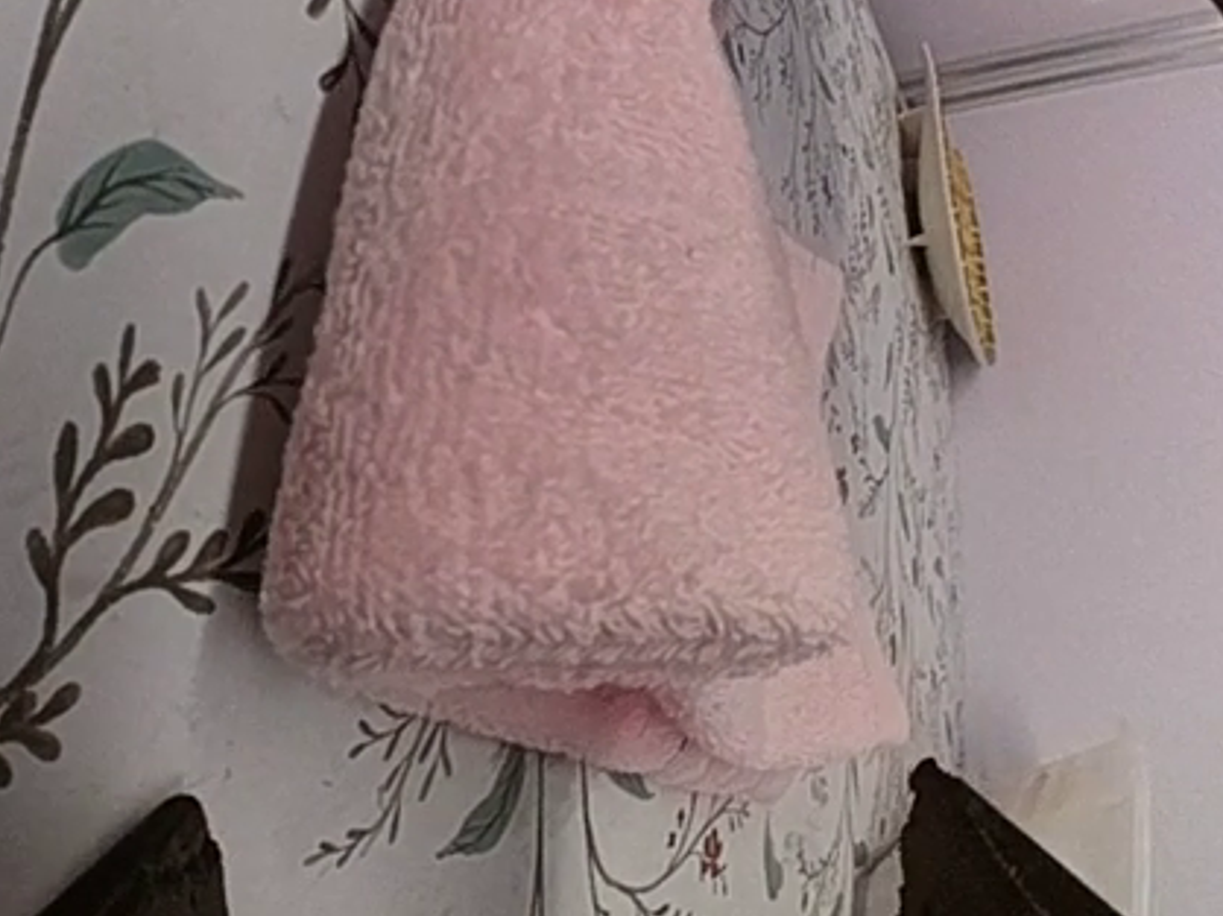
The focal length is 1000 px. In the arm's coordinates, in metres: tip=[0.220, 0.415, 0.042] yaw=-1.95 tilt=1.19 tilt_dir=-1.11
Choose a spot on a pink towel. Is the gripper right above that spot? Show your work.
Pink towel: at (563, 525)
Going straight down, the gripper lands at: (307, 813)
Error right in the picture ≈ -0.012 m (measured parallel to the ground, though from here the point appears right of the landing spot)
Error up in the picture ≈ 0.033 m
Picture right, in the arm's axes = (cos(yaw), sin(yaw)) = (cos(-1.95), sin(-1.95)) = (-0.370, -0.929)
Picture up, in the arm's axes = (-sin(yaw), cos(yaw)) = (0.929, -0.370)
Move = error right × picture right + error up × picture up = -0.012 × (-0.370, -0.929) + 0.033 × (0.929, -0.370) = (0.035, -0.001) m
Goal = tip + move = (0.220, 0.415) + (0.035, -0.001) = (0.255, 0.414) m
Length of the move = √(0.035² + (-0.001)²) = 0.035 m
Lined up (within 0.02 m)? 0.035 ≥ 0.02, so no
